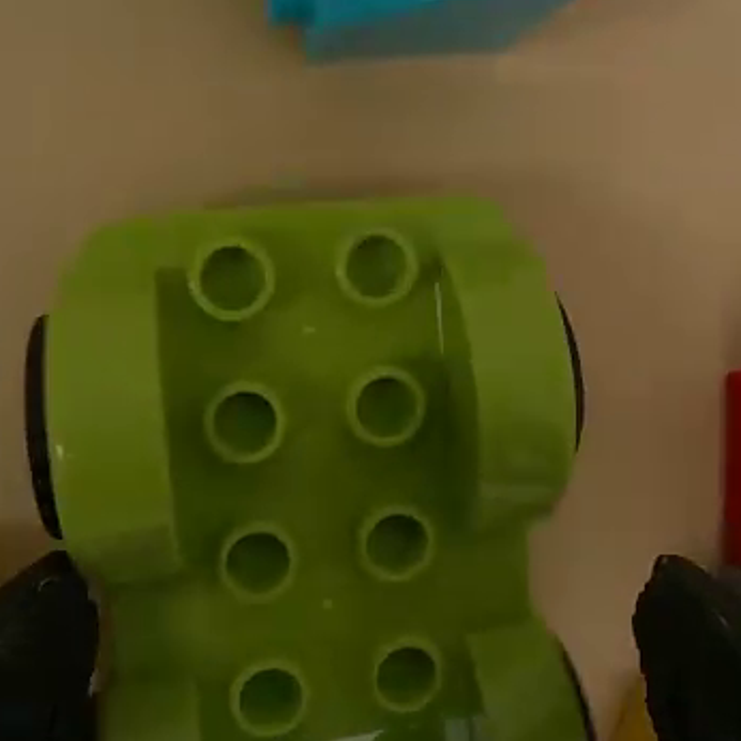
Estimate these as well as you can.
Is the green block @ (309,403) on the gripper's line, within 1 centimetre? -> no
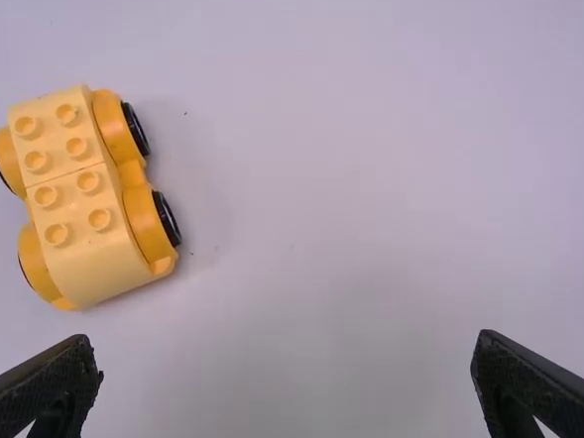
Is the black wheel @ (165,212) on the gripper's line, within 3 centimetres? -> no
